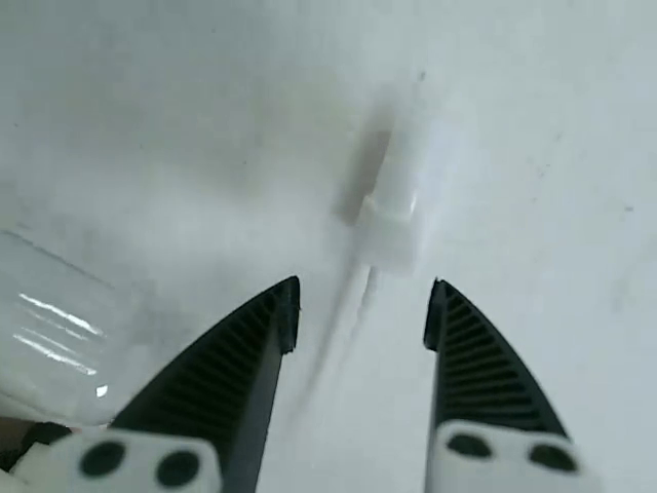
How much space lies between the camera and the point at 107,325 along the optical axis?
6.87 inches

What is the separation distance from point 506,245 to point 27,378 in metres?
0.194

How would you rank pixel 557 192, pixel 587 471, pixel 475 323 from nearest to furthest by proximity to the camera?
pixel 587 471, pixel 475 323, pixel 557 192

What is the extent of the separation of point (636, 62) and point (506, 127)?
40 millimetres

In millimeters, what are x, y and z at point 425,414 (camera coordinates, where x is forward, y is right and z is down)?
(189, 35, 68)

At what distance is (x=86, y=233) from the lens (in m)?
0.161

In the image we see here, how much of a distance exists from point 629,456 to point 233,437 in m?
0.186

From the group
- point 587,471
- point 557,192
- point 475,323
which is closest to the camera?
point 587,471

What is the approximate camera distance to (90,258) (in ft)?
0.539

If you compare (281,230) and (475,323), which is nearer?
(475,323)

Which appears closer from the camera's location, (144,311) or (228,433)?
(228,433)

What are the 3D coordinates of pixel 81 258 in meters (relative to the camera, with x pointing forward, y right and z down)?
(0.164, -0.091, 0.004)

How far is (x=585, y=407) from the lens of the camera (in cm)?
18.4

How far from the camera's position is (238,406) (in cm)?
9.0

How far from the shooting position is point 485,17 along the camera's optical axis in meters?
0.132

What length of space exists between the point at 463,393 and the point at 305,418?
0.379 ft

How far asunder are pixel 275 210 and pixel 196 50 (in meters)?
0.053

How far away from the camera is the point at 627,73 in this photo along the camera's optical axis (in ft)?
0.448

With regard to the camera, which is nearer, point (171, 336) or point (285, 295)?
point (285, 295)

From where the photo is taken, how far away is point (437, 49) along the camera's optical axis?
13.6 centimetres

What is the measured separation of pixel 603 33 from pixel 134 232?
0.522 ft

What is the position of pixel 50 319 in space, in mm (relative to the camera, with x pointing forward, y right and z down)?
(175, -109, 28)

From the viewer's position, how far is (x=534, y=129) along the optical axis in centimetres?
14.4
